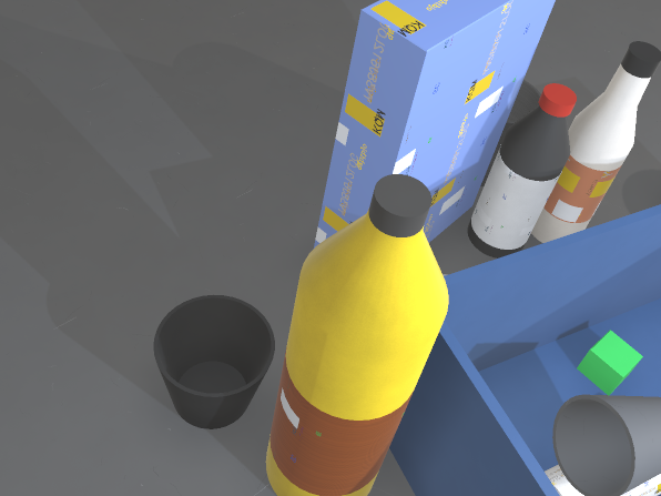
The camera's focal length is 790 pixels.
Ranking point (641, 411) and the cup seen at (213, 357) by depth, the farther comes out as the cup seen at (213, 357).
The block seen at (609, 362) sits 69.4 cm from the camera.
The real-world distance between point (275, 469) and the cup seen at (213, 357) is approximately 12.1 cm.
Point (335, 435) lies at roughly 50.9 cm from the camera.
